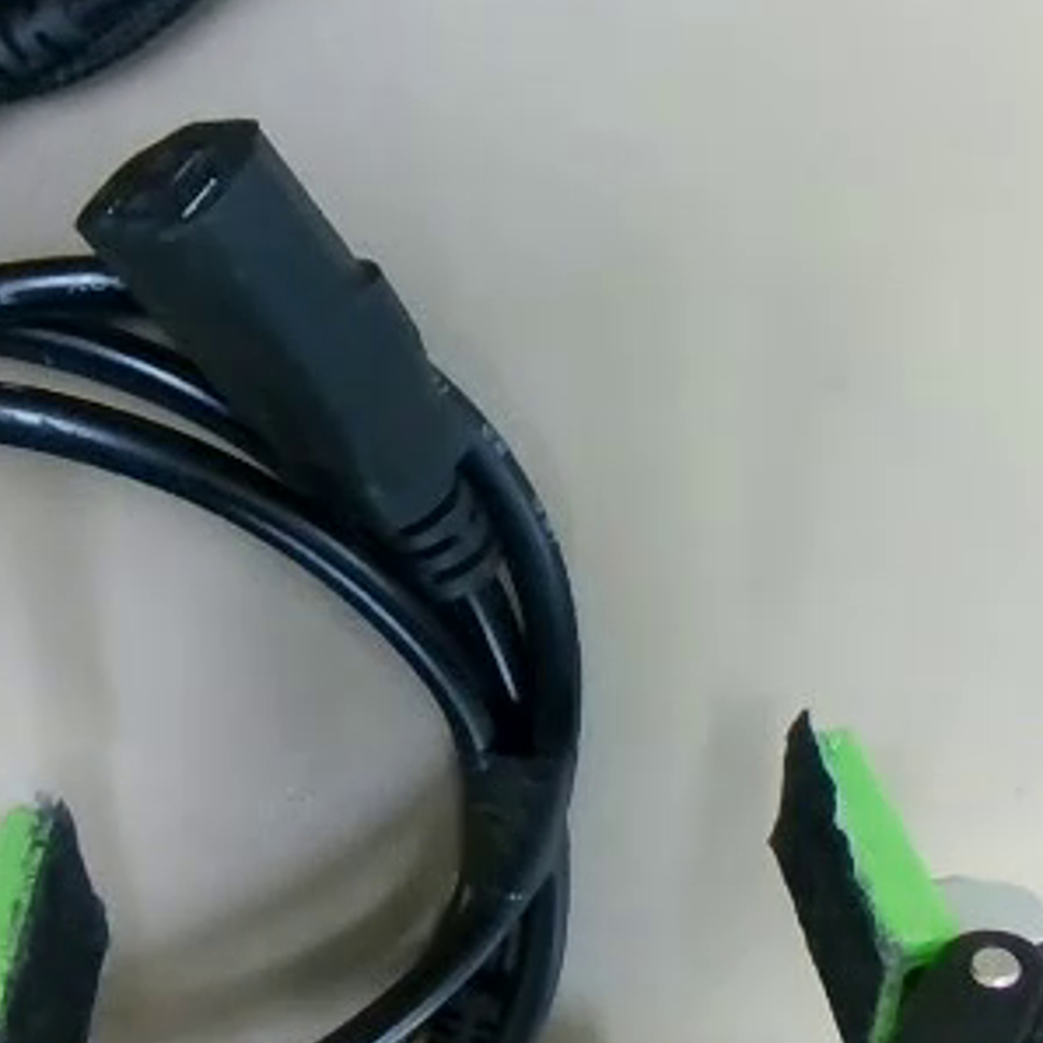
(1) How much jaw opening does the plug seen at (x=334, y=376) require in cm? Reply in plain English.
Solution: To fit around the plug seen at (x=334, y=376), the fingers should spread 2.0 centimetres.
